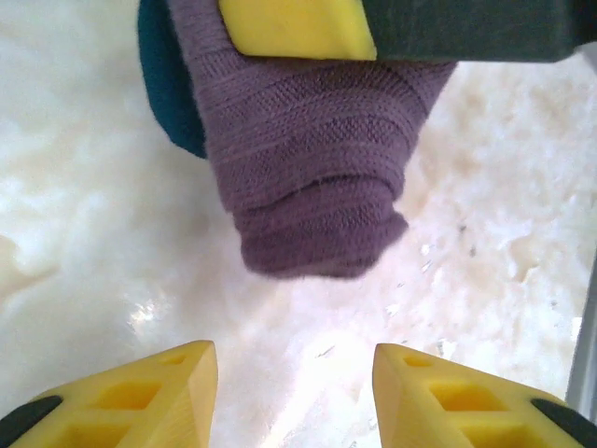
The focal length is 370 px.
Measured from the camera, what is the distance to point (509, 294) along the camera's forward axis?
0.25 meters

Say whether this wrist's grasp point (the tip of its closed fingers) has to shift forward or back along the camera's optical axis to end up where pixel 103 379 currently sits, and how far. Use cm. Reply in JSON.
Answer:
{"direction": "back", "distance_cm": 2.3}

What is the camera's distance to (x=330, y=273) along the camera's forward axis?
0.293 feet

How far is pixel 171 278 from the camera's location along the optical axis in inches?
5.83

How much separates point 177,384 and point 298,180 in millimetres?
49

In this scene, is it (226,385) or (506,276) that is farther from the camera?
(506,276)

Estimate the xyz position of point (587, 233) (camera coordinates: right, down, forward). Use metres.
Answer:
(0.261, 0.006, 0.320)

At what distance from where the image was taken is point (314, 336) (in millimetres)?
170

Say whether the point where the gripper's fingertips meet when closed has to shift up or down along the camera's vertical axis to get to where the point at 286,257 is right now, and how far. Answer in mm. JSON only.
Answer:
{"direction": "up", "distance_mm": 27}

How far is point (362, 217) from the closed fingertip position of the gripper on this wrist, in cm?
4.1

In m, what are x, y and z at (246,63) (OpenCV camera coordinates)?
(-0.010, -0.038, 0.084)

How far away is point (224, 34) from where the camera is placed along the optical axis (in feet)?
0.27

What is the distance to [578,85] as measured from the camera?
41.2cm

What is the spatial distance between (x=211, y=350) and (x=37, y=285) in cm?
8.0

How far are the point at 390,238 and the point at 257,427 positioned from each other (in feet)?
0.35

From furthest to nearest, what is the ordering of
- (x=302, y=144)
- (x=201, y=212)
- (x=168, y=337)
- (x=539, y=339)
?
(x=539, y=339) → (x=201, y=212) → (x=168, y=337) → (x=302, y=144)

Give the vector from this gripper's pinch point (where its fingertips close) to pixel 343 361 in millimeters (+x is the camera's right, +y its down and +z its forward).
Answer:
(24, 29, 80)

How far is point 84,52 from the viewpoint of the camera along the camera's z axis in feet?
0.52

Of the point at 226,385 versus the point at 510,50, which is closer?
the point at 510,50

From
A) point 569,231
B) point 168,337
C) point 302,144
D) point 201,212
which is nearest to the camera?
point 302,144

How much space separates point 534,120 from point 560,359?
21.3 cm

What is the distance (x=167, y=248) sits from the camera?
0.15m

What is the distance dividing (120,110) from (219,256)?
0.08 meters

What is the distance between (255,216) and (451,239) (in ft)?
0.58

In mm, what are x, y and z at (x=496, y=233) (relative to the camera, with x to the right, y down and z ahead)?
(145, 5, 259)

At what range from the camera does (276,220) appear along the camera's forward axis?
0.09 meters
